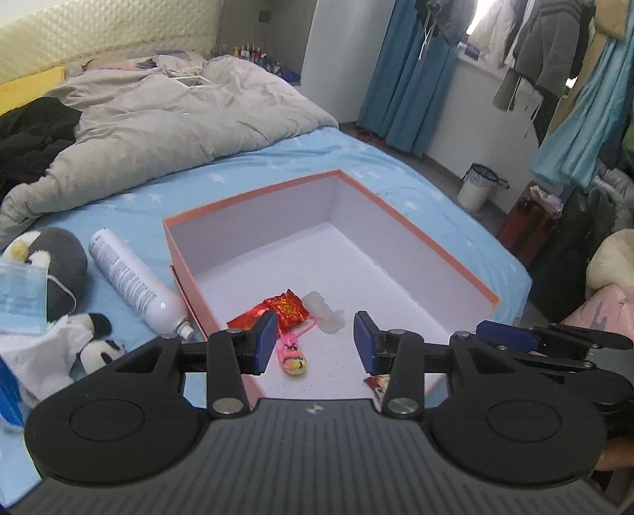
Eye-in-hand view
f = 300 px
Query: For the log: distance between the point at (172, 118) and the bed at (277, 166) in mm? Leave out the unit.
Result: 272
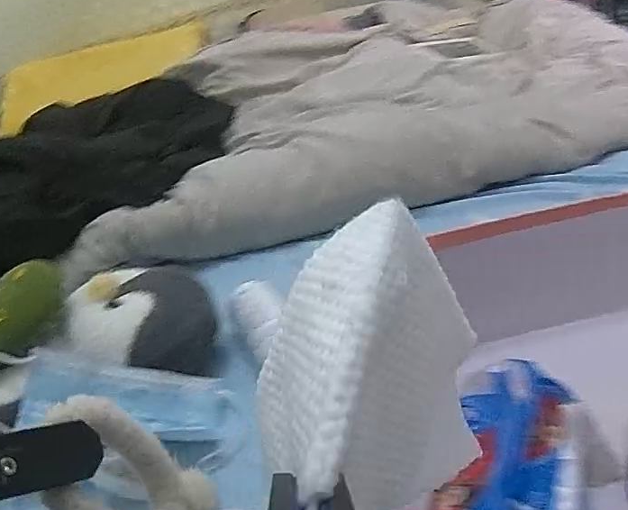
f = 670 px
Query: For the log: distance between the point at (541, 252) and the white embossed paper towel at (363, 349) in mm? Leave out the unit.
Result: 441
